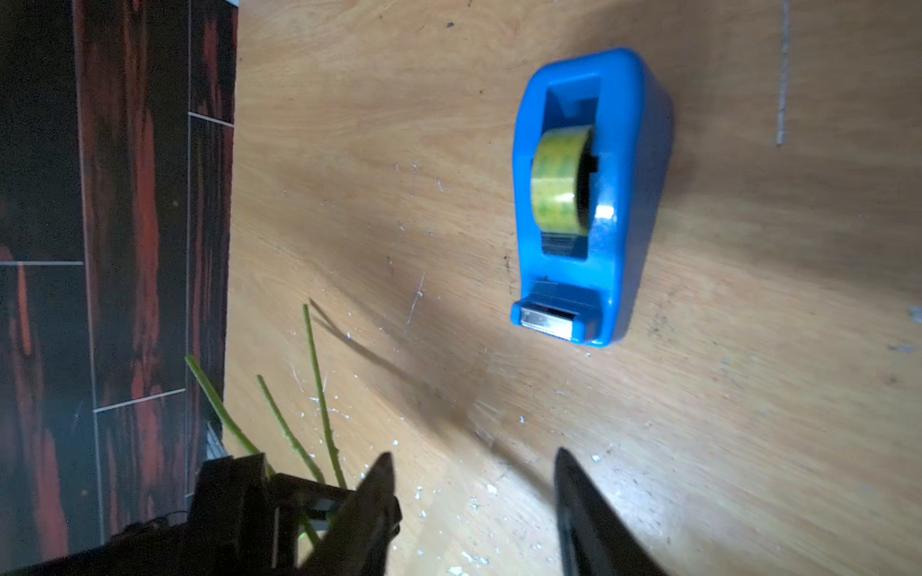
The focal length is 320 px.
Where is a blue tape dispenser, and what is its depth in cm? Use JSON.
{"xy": [581, 214], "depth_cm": 12.9}
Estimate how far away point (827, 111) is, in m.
0.119
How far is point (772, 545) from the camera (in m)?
0.133
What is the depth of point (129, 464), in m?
0.588
